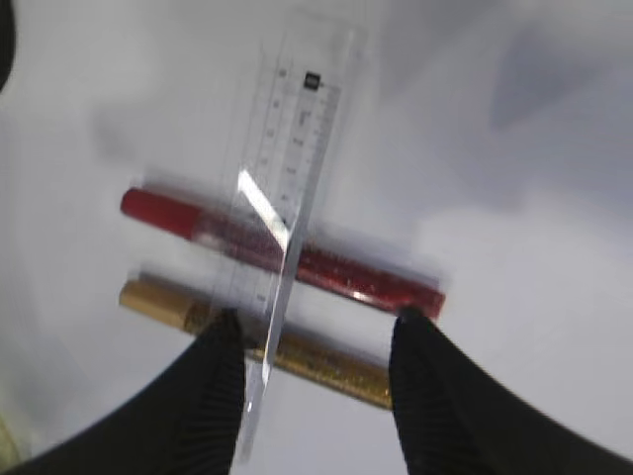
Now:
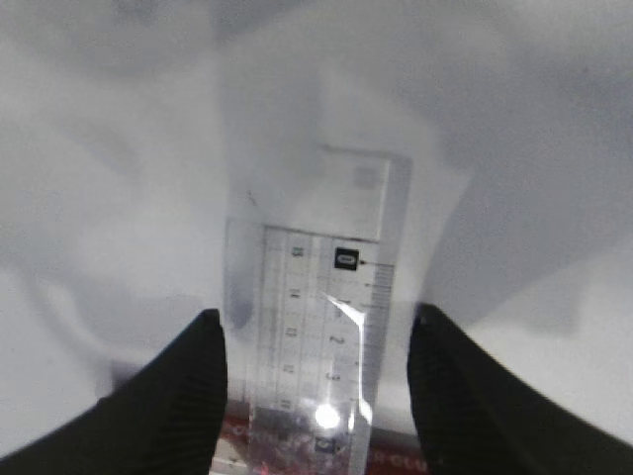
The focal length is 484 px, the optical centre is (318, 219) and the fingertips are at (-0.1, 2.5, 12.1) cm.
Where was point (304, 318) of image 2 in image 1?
[280, 121]
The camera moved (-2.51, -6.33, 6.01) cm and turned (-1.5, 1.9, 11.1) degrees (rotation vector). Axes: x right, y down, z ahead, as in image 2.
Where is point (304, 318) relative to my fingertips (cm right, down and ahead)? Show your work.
Match in image 1: (280, 121)
Lens distortion: small
With the camera's turn undone = (280, 121) rotated by (1.5, -1.9, -11.1) degrees = (244, 118)
Parallax in y = 118 - 318 = -200 px
Pixels from centre = 118 - 219 = -101 px
Depth = (focal length * move down - pixels from centre * move ahead) / parallax = (484 * (-6.33) - (-101) * 6.01) / (-200) = (-3063.72 - (-607.01)) / (-200) = -2456.71 / (-200) = 12.3 cm
Right of the camera = (x - centre x) * depth / focal length = (304 - 318) * 12.3 / 484 = -0.4 cm
Down from the camera = (y - centre y) * depth / focal length = (318 - 219) * 12.3 / 484 = 2.5 cm
From the fingertips = (right, down, depth) - fingertips = (-0.4, 2.5, 12.3) - (-0.1, 2.5, 12.1) = (-0.3, 0.0, 0.2) cm
Between the fingers? yes
